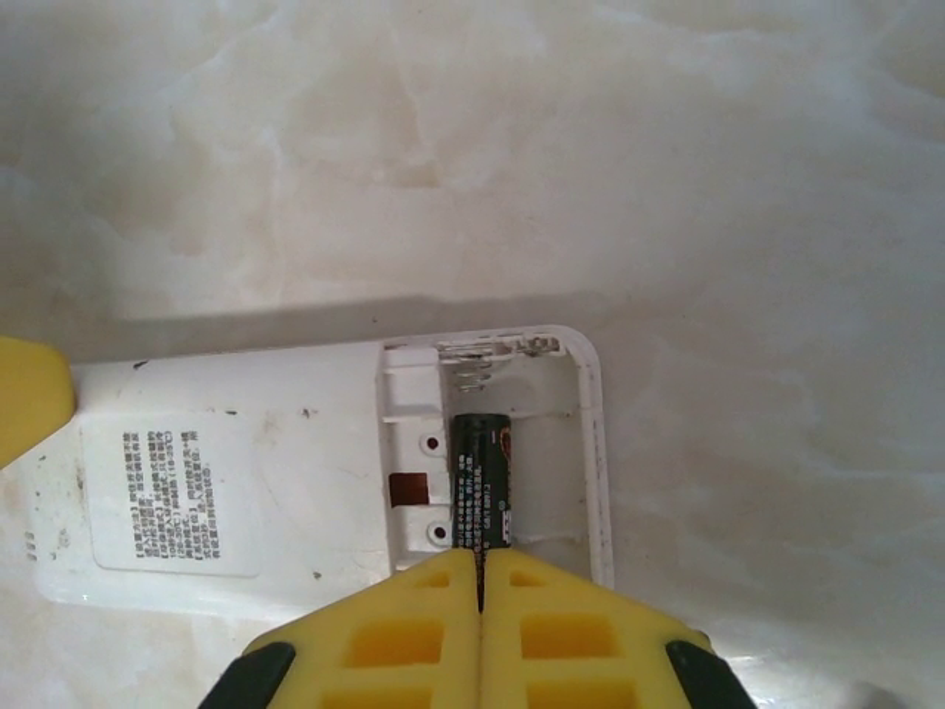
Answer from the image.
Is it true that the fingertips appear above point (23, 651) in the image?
Yes
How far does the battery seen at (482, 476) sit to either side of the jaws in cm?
Right by 0.1 cm
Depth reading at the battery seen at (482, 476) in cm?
10.1 cm
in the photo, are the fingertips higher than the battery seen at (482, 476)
No
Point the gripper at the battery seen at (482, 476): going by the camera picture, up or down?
Up
